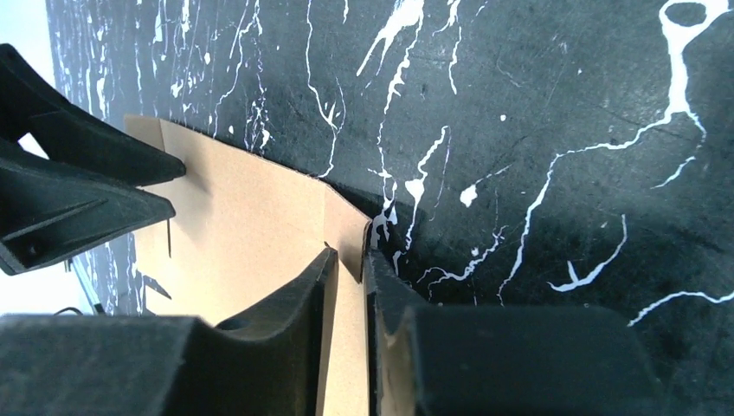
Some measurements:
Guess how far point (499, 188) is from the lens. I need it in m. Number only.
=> 0.113
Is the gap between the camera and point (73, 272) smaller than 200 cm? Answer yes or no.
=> yes
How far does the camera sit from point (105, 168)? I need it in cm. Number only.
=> 25.3
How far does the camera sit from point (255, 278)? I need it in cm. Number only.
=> 22.4
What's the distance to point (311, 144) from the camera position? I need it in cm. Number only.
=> 17.0
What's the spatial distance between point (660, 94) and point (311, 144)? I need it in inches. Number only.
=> 5.0
